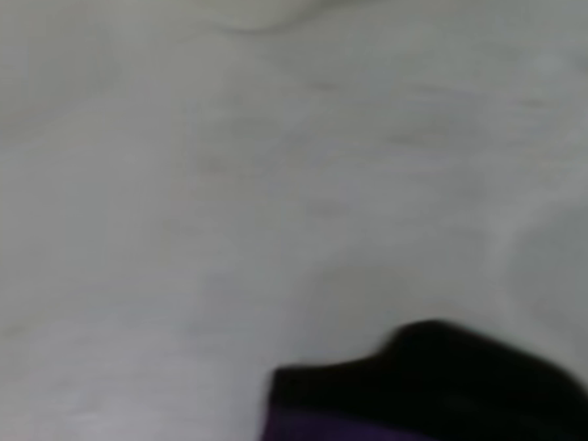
Relative to the camera, pixel (348, 202) sits at a depth of twenty-one centimetres.
Relative to the camera, pixel (202, 173) sits at a depth of twenty-two centimetres.
Relative to the camera, pixel (104, 66) sits at a depth of twenty-three centimetres.
Relative to the camera, pixel (541, 247) sits at a depth of twenty-one centimetres.
Relative to the camera, pixel (369, 173) sits at a depth of twenty-one centimetres.
Relative to the camera, pixel (293, 218) sits at a depth of twenty-two centimetres.
The scene depth at pixel (135, 324) is twenty-one centimetres.
From pixel (293, 218) to pixel (541, 247) it is seven centimetres.
